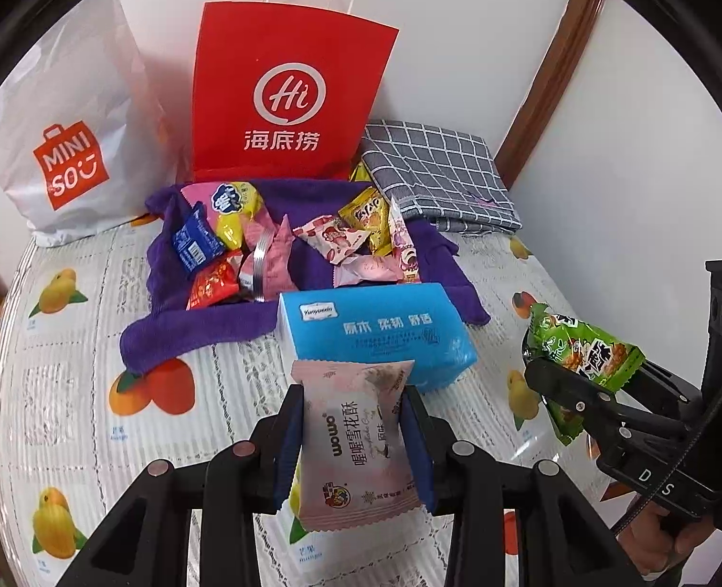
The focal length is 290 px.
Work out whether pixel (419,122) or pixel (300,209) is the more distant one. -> pixel (419,122)
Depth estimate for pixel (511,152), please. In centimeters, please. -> approx. 61.6 centimetres
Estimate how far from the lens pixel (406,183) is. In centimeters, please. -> approx. 40.0 centimetres
